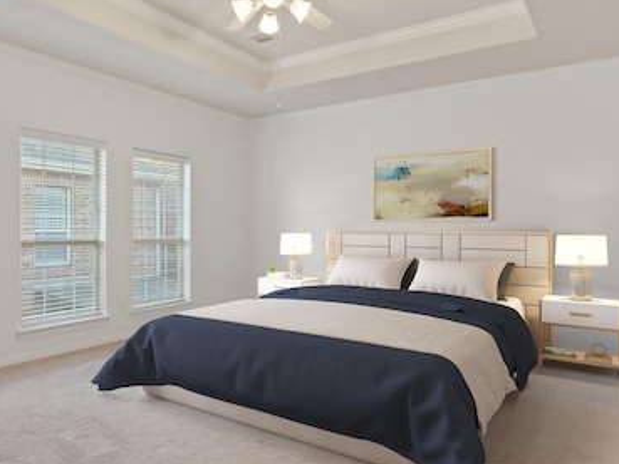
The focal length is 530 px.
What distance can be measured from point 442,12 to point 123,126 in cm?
310

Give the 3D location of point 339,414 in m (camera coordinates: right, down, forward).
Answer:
(0.14, 0.92, 2.65)

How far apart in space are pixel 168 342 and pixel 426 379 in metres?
1.68

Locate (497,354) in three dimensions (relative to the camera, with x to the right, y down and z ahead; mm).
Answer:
(1086, 720, 3198)

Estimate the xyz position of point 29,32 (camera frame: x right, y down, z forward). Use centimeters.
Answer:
(-215, -153, 388)

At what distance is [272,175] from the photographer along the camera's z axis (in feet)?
21.8

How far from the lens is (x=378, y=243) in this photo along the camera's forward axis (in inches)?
226

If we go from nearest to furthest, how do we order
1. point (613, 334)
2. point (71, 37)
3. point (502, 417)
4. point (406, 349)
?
point (406, 349) < point (502, 417) < point (71, 37) < point (613, 334)

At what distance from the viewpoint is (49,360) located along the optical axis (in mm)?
4350

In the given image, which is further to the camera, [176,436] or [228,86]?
[228,86]

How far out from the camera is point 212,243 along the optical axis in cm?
632

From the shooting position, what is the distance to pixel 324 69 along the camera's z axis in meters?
5.24

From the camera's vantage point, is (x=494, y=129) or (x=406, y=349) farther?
(x=494, y=129)

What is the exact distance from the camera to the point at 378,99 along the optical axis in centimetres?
588

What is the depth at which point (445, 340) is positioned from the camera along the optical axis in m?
2.95

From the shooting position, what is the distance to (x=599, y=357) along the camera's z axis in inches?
175

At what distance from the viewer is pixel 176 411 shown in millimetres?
3280

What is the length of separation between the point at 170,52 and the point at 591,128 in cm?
372

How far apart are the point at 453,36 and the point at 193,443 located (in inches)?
149

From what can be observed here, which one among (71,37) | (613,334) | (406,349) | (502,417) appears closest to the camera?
(406,349)

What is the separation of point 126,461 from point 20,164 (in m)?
2.86

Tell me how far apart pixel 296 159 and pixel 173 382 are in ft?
12.3
